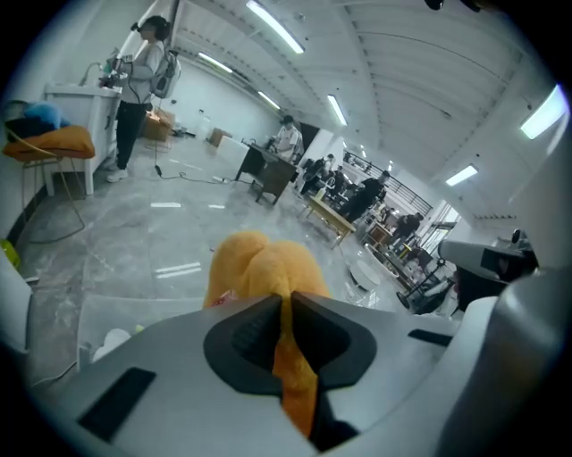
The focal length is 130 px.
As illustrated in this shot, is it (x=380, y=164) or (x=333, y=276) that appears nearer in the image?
(x=333, y=276)

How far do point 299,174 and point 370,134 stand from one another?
295.5 cm

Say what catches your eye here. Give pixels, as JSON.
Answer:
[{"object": "orange pillow", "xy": [264, 271]}]

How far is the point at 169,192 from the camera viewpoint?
117.5 centimetres

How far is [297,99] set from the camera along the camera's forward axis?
13.301 feet

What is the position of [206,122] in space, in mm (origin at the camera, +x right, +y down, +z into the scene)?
(-3221, -4262, 4347)

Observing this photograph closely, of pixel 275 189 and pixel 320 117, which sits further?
pixel 320 117

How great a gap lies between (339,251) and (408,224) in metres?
3.780

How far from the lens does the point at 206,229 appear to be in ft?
3.559

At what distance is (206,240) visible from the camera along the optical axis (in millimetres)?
992

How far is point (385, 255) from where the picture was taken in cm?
347.0

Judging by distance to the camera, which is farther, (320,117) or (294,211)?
(320,117)

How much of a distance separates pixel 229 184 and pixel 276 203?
94.2cm

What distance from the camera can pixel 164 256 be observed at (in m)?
0.675

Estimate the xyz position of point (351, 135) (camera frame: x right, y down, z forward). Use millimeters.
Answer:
(2620, -3511, 4370)

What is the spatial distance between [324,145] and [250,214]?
17.844 ft

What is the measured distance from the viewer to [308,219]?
292.4cm

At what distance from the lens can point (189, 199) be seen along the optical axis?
4.209 feet
